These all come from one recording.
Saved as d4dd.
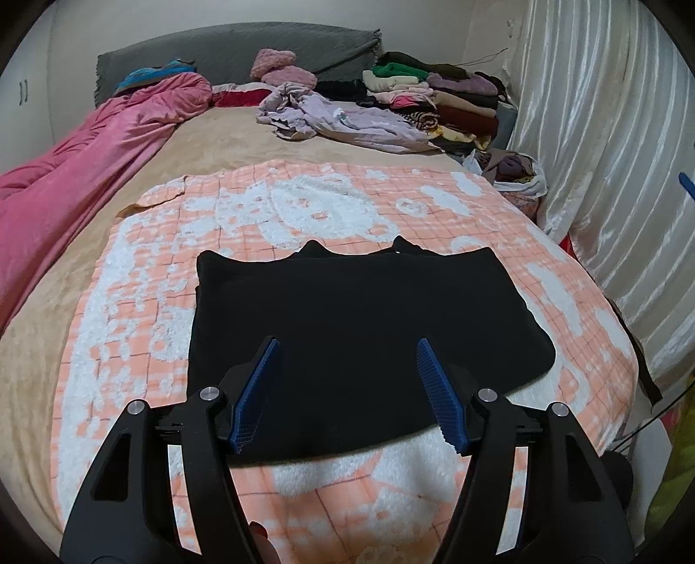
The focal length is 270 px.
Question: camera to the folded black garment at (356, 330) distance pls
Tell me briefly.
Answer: About 26.4 cm.

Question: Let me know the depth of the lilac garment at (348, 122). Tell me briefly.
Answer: Depth: 85.0 cm.

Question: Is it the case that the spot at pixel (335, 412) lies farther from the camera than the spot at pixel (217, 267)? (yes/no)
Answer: No.

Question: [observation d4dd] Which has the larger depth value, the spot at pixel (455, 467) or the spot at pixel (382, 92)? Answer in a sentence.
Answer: The spot at pixel (382, 92) is the more distant one.

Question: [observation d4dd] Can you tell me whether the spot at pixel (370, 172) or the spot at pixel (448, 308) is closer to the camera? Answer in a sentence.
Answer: It looks like the spot at pixel (448, 308) is nearer.

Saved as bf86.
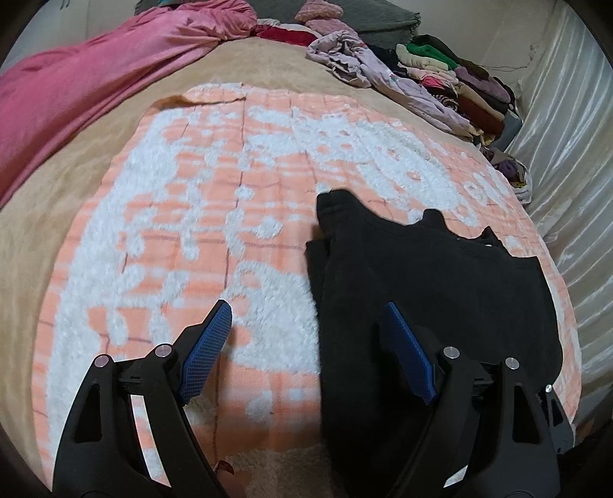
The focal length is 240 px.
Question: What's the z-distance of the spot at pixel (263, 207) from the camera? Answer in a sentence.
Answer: I'd say 19.7 cm.

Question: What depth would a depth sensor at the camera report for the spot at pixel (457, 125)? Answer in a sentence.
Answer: I'd estimate 61.2 cm.

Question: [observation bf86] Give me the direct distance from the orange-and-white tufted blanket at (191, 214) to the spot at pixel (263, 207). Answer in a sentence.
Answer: I'd say 6.1 cm.

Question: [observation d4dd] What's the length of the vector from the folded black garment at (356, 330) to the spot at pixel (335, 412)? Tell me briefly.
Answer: Looks like 8.7 cm.

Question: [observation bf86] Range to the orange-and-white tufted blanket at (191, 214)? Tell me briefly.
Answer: 17.2 cm or so.

